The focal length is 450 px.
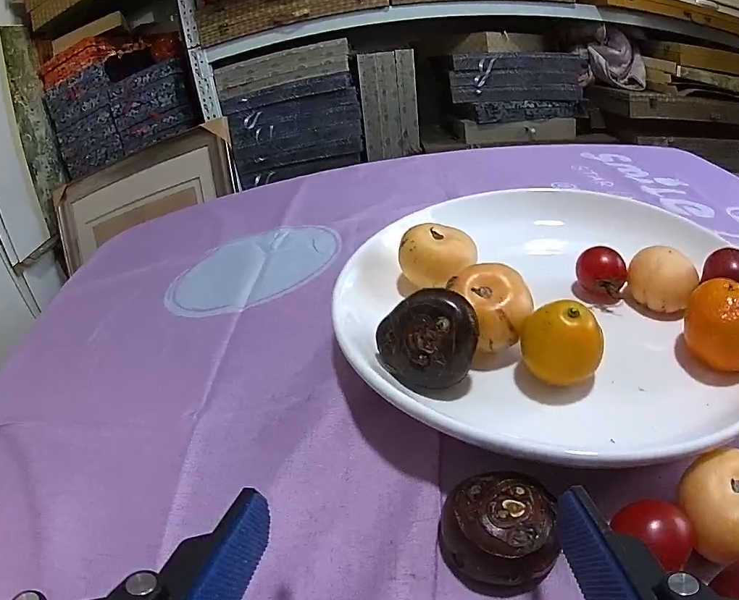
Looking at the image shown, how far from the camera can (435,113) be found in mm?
1343

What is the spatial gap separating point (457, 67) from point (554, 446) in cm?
126.3

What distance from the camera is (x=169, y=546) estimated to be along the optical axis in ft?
0.52

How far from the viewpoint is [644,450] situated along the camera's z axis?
0.12 meters

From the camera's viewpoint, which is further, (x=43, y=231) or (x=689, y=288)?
(x=43, y=231)

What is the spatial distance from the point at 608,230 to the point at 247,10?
117.7 centimetres

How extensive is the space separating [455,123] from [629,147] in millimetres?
765

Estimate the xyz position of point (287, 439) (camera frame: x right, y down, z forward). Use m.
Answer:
(-0.040, 0.065, 0.202)

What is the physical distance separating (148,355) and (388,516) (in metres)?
0.22

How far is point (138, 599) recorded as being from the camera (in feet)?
0.20

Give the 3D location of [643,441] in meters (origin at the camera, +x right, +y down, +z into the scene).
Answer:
(0.111, 0.054, 0.150)

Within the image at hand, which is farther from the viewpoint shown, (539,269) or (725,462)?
(539,269)

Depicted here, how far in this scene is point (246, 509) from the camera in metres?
0.10

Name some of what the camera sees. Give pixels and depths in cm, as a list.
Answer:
- dark fruit (498,536): 11.9 cm

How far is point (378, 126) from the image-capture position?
1.26 metres

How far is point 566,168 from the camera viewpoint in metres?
0.50

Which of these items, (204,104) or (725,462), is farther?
(204,104)

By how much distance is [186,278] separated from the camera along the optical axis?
401 mm
